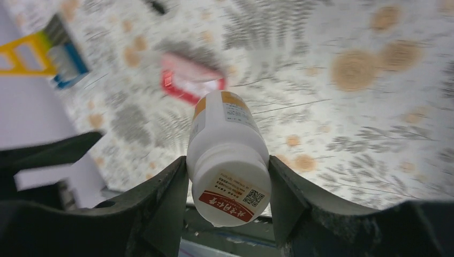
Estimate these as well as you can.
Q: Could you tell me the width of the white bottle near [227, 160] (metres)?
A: Approximately 0.047 metres
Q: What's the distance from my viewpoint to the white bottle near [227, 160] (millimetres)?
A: Approximately 111 millimetres
